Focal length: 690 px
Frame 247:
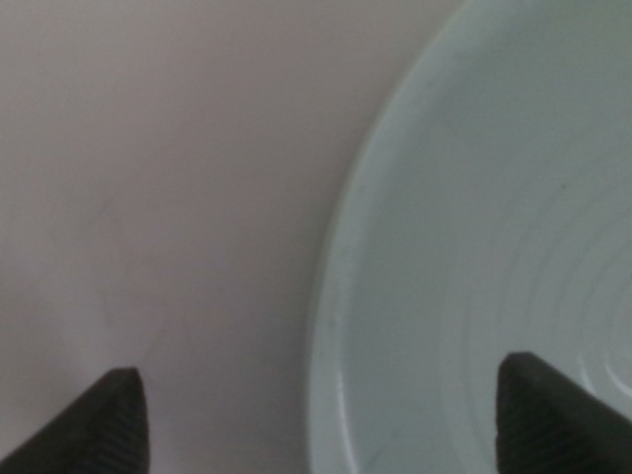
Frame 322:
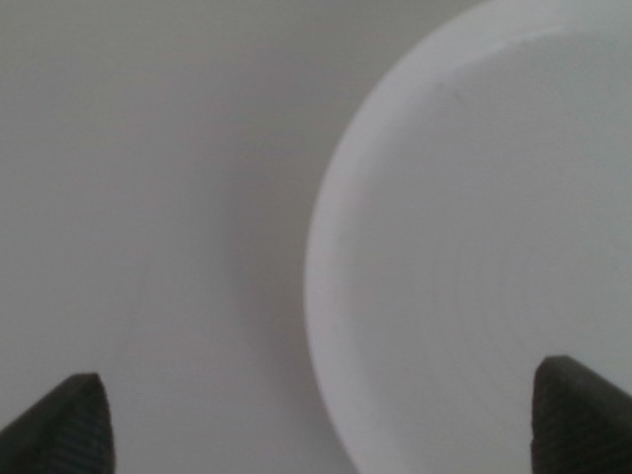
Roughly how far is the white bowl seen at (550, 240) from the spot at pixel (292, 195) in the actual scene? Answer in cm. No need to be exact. 9
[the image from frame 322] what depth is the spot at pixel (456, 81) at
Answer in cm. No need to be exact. 23
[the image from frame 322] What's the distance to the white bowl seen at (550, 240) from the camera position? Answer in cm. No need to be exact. 23
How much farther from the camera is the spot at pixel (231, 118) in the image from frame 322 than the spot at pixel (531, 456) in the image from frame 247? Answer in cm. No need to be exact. 13
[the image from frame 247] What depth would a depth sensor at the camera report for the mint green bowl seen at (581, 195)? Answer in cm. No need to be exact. 16
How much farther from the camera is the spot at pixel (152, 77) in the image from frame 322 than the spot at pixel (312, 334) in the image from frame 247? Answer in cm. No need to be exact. 9
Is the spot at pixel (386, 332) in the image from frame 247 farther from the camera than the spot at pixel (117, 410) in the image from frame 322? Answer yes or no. no
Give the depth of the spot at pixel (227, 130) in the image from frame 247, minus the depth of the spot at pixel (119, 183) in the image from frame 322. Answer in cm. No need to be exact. -10
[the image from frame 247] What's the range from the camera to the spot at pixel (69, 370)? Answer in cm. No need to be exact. 12
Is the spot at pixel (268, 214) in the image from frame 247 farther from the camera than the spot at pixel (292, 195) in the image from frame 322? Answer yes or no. no
